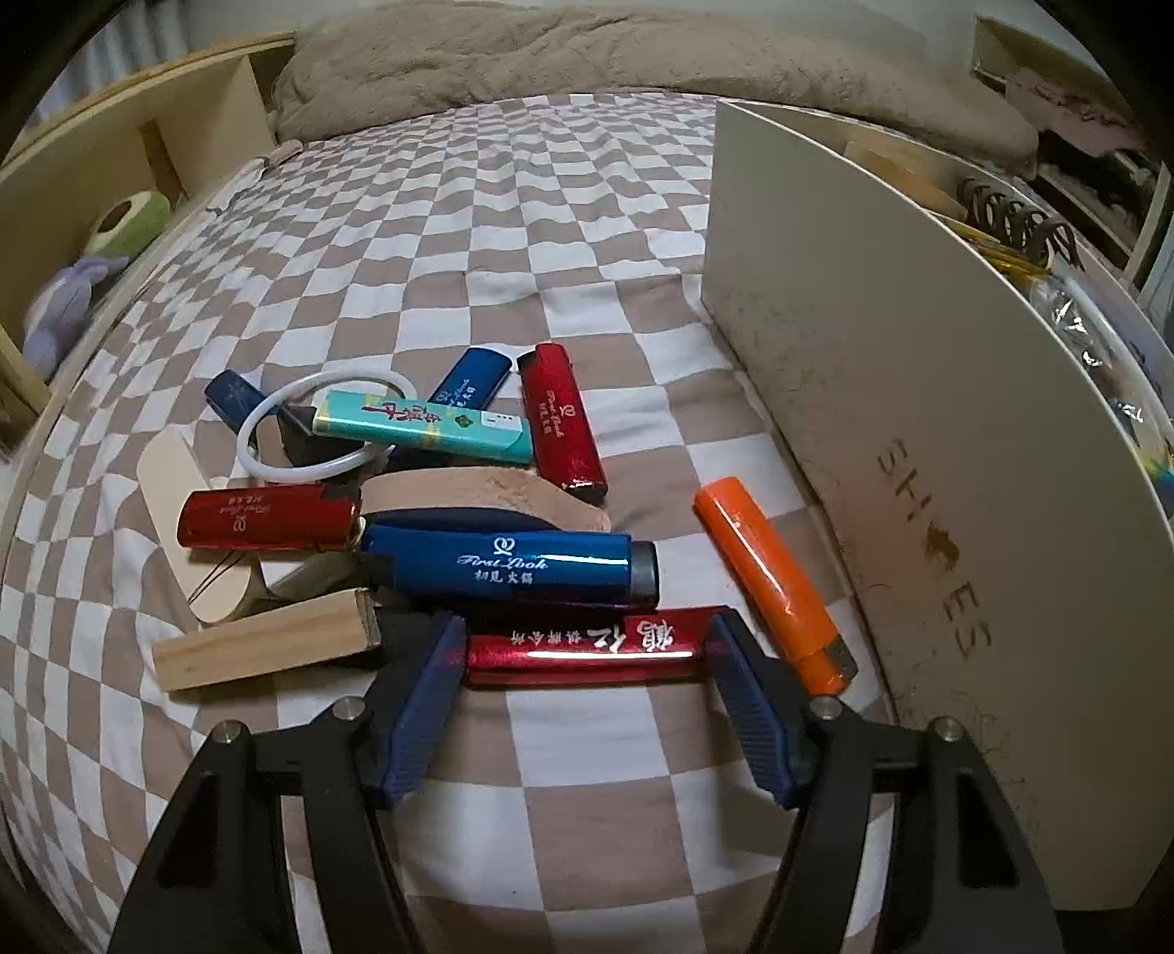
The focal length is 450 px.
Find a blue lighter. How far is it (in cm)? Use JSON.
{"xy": [536, 564], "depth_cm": 12.1}
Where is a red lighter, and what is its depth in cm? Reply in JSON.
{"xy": [564, 445], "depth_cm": 16.0}
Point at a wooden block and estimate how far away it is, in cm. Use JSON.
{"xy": [328, 627], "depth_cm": 10.8}
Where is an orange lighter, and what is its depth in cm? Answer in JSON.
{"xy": [805, 634], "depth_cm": 12.2}
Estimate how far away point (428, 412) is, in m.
0.15
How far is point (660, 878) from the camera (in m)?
0.09
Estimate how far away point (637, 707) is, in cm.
11.8
